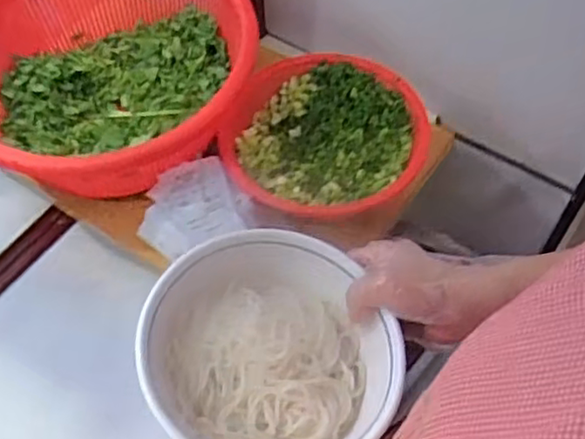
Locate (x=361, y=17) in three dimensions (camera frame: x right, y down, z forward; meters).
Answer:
(0.068, -0.202, 0.690)

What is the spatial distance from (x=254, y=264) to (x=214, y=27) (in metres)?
0.34

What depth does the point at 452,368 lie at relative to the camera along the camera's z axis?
1.171 feet

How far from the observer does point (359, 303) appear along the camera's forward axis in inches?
19.87

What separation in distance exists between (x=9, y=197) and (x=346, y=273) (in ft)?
1.33

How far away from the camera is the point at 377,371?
0.54 metres

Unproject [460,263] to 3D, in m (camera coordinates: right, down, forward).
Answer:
(0.122, 0.032, 0.502)

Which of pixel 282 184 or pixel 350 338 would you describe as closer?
pixel 350 338

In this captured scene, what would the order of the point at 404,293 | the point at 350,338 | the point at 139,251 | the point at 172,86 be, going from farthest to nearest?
the point at 172,86 → the point at 139,251 → the point at 350,338 → the point at 404,293

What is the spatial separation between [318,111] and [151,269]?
0.794ft

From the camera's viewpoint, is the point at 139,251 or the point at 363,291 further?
the point at 139,251

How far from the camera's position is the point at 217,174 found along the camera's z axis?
66.2 centimetres

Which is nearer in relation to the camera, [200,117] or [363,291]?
[363,291]

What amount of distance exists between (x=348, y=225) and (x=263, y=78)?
7.00 inches

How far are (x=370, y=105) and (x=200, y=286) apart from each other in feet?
0.93

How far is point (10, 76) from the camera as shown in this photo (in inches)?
28.47

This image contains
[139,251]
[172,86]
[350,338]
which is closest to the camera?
[350,338]

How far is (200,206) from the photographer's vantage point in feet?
2.16

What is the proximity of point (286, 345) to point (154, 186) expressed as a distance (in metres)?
0.25

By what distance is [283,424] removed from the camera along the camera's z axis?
1.587 feet

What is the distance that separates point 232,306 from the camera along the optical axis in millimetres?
533

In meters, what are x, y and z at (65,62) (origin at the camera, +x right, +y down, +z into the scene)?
(-0.261, -0.181, 0.767)

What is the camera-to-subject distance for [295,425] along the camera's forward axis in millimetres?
483
